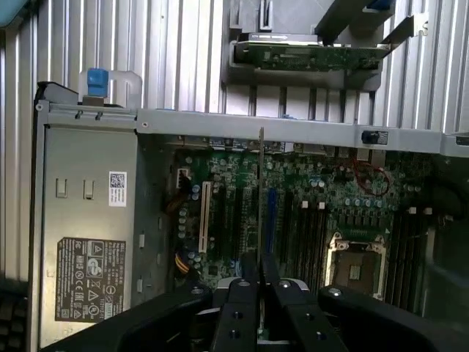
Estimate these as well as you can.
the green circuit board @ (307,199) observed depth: 14.3in
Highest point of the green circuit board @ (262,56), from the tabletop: 3.2in
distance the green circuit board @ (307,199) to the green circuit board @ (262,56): 7.1in
